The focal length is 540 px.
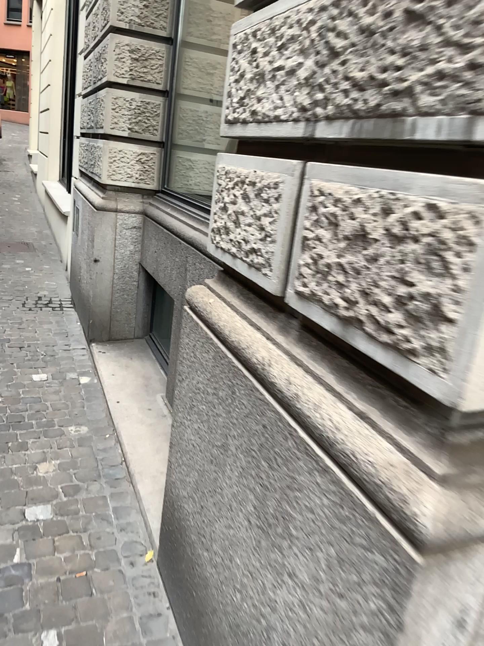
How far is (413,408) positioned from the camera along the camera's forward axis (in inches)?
30.9

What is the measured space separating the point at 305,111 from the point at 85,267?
9.70 ft

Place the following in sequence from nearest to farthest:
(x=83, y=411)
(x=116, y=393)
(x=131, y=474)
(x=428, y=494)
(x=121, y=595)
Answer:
(x=428, y=494), (x=121, y=595), (x=131, y=474), (x=83, y=411), (x=116, y=393)

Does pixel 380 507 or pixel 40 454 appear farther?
pixel 40 454

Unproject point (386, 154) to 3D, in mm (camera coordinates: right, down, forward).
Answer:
(228, -255, 846)

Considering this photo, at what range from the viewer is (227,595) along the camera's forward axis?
49.0 inches

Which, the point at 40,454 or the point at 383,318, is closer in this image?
the point at 383,318

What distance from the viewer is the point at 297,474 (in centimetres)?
94

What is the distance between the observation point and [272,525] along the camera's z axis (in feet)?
3.39

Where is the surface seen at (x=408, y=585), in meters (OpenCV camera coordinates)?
(0.22, 0.35, 0.69)

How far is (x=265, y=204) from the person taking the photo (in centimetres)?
118

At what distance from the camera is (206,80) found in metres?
3.64

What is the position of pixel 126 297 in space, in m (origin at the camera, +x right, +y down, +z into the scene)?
(-0.81, -0.13, 3.81)

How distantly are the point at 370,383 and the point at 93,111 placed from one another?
3728 mm

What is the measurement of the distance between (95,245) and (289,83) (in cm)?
276

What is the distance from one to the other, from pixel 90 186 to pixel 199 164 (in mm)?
795

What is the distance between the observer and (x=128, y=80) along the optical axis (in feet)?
11.3

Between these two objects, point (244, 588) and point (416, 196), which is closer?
point (416, 196)

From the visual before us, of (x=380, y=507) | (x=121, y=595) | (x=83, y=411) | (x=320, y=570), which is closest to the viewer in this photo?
(x=380, y=507)

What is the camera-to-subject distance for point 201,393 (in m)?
1.46

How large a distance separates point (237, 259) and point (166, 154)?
2537 mm

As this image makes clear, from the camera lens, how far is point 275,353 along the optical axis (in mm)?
1097

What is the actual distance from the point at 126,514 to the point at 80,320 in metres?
2.06
